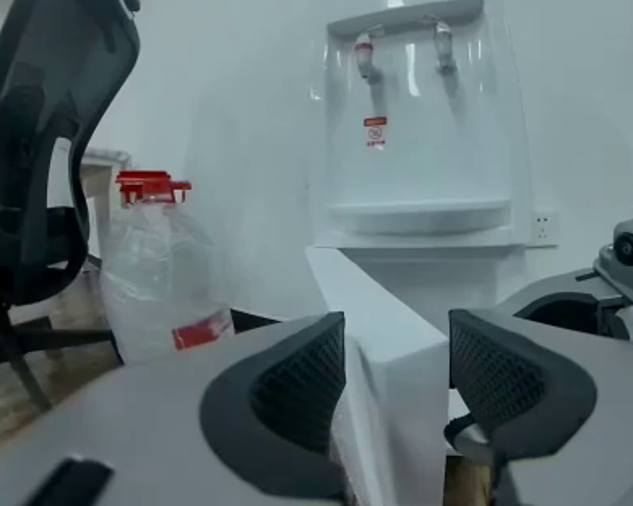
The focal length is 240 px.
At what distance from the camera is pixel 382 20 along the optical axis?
0.805 ft

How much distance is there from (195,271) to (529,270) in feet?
2.289

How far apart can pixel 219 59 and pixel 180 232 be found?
2.589 feet

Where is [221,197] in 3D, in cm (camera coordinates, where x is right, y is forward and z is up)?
(-34.0, 87.6, 18.4)

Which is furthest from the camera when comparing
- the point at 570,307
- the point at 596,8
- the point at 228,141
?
the point at 228,141

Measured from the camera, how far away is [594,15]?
0.511 ft

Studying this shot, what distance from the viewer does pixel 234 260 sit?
0.897 metres

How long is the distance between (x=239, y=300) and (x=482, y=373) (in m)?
0.928

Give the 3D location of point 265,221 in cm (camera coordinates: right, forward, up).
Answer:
(-16.0, 78.8, 9.5)

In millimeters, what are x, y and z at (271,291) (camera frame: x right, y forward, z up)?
(-144, 834, -123)

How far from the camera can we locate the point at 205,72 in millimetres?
847

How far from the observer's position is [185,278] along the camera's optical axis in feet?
1.458

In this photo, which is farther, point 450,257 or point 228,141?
point 228,141

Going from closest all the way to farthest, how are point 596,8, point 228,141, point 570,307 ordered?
1. point 570,307
2. point 596,8
3. point 228,141

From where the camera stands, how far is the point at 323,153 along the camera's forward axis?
32.8 centimetres

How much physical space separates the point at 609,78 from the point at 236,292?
1.313 meters

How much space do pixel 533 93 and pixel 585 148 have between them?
0.611 ft

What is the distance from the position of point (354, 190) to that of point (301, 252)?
16.67 inches

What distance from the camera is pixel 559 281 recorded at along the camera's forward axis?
0.103 m

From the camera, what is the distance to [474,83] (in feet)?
0.727

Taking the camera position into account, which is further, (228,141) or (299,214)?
(228,141)

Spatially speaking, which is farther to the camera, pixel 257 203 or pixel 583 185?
pixel 257 203

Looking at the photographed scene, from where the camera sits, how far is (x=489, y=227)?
0.233 m
